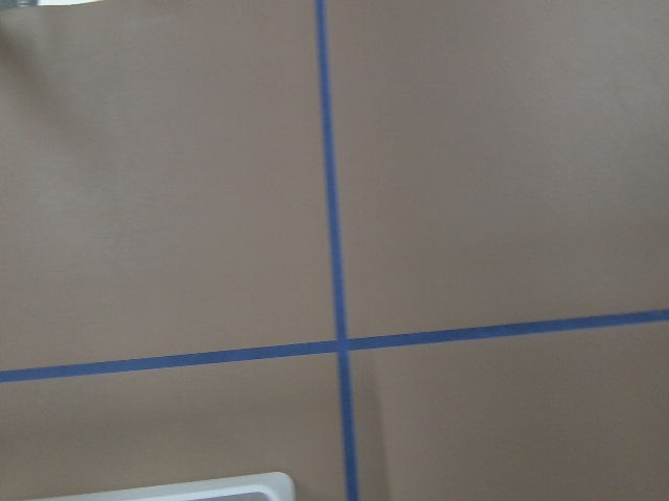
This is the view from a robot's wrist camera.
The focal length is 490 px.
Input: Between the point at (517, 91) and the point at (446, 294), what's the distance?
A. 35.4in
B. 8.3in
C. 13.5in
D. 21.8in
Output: B
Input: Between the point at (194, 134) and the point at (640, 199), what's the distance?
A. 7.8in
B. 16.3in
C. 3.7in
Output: B
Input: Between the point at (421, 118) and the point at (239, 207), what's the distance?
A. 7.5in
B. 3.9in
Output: A
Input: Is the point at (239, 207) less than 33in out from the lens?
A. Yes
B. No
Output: A
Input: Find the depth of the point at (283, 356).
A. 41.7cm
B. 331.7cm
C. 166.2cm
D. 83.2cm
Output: A
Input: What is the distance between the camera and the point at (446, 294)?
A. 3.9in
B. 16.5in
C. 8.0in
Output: B
